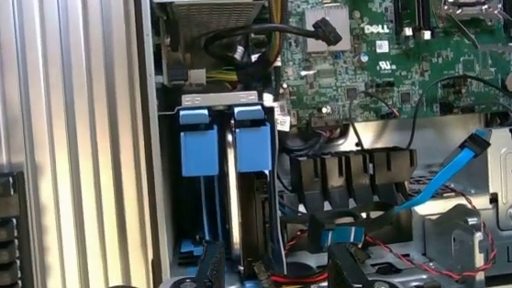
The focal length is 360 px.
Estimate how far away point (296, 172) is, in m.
0.294
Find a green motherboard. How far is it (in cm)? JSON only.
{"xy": [400, 47], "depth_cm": 37.2}
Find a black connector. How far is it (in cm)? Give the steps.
Location: (323, 27)
Edge pixels: (316, 21), (335, 44)
Size in the image = sqrt((335 - 316)^2 + (44 - 21)^2) = 30 px
Actual size ≈ 2.4 cm
Depth = focal length * actual size / size in the image = 360 * 2.4 / 30 = 28.8 cm
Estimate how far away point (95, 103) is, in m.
0.358
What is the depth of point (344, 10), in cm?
35.1
